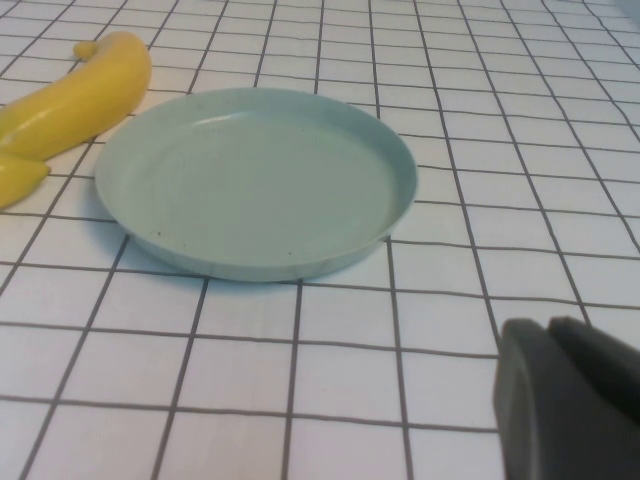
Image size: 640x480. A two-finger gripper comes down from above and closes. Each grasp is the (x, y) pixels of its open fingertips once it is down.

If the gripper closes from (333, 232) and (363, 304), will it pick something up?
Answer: Yes

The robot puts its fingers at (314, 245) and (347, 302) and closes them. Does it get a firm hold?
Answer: Yes

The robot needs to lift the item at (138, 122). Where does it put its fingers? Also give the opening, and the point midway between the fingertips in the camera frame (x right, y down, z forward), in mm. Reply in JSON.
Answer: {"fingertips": [[93, 251], [153, 225]], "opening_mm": 35, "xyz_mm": [-105, -8, 331]}

